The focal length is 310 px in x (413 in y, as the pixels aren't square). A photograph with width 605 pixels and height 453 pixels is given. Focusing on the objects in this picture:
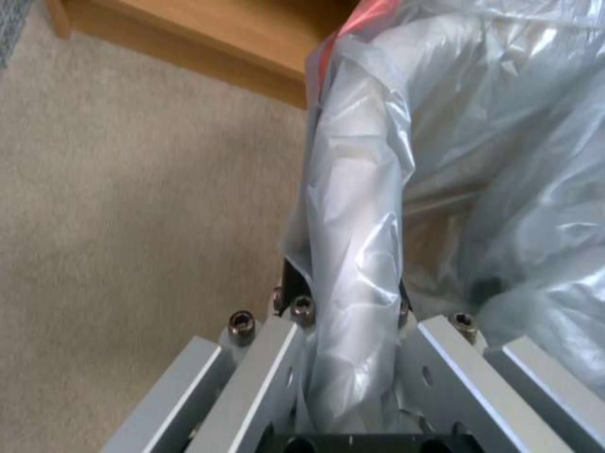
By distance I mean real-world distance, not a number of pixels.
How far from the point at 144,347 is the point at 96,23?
0.305 m

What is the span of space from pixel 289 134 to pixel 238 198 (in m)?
0.118

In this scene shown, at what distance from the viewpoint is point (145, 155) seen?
0.381m

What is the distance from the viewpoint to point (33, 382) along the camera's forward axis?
0.284m

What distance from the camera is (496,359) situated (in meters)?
0.084

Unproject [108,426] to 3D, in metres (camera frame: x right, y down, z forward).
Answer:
(-0.187, 0.146, 0.295)

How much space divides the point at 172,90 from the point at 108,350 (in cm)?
25.7

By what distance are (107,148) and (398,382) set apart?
1.282 ft

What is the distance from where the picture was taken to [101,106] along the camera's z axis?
37.6cm

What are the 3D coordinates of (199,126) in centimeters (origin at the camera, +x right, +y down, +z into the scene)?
(-14.0, -10.1, 41.9)

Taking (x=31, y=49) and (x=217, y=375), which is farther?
(x=31, y=49)

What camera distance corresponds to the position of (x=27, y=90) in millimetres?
349

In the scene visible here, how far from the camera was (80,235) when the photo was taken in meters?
0.331

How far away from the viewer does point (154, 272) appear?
0.349 metres

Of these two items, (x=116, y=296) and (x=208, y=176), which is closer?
(x=116, y=296)

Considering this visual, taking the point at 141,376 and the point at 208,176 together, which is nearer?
the point at 141,376

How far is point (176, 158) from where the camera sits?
395 mm

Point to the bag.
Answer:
(353,251)
